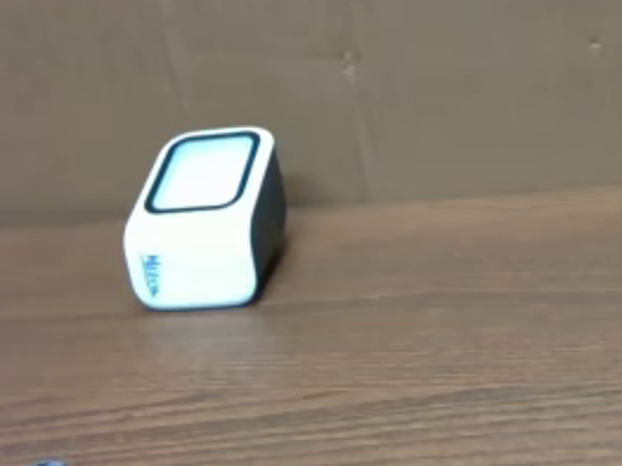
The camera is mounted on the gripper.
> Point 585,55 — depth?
54.8 centimeters.
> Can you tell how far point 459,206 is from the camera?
60.5 centimeters.
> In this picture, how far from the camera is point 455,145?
61.1 centimeters.
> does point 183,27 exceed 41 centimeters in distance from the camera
Yes.
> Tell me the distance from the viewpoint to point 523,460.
34.1 centimeters.
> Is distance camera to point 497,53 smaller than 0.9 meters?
Yes.
